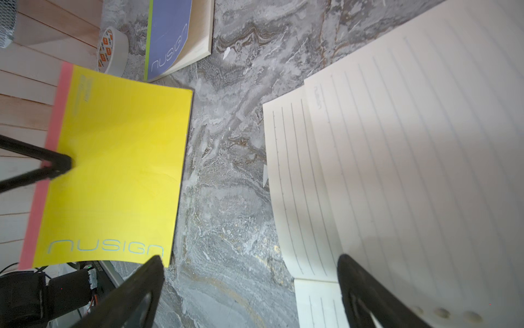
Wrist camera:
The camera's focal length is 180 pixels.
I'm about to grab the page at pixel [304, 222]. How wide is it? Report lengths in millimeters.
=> It's about 46 millimeters across.
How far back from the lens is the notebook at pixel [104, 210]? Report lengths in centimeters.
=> About 21.2 centimeters from the camera.
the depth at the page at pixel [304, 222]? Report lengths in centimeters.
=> Depth: 14.2 centimeters.
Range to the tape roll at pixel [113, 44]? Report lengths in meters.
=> 0.345 meters or so.
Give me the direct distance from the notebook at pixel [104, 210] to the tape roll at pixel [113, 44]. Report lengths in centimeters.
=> 30.3 centimeters
